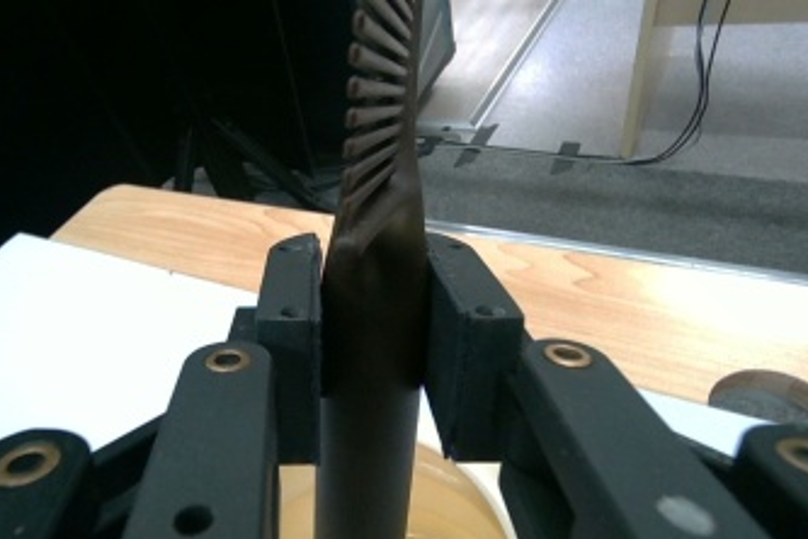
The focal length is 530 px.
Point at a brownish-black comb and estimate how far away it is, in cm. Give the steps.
Location: (374, 273)
Opposite edges: (323, 289), (425, 293)
Apparent size = √((425 − 323)² + (293 − 289)²) = 102 px
True size ≈ 1.8 cm
Depth = focal length × true size ÷ apparent size = 530 × 1.8 ÷ 102 = 9.4 cm
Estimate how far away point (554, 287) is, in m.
0.314
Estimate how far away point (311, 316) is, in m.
0.080
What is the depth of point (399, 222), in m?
0.089
